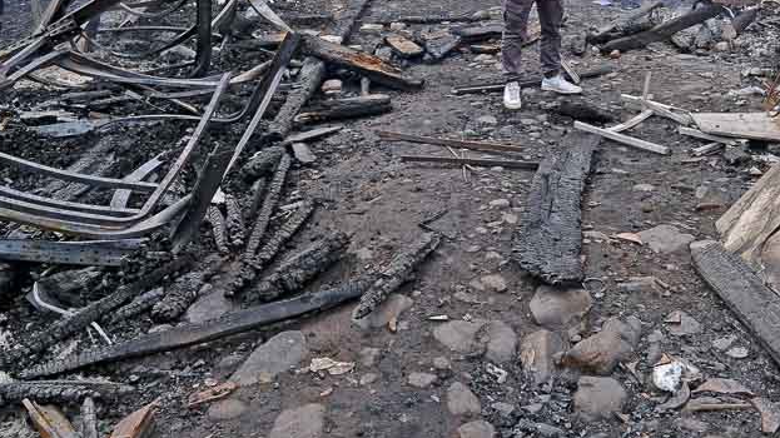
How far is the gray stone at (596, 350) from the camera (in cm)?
307.4
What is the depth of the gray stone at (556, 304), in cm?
338.7
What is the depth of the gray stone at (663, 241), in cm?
395.3
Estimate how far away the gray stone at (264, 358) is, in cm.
304.7
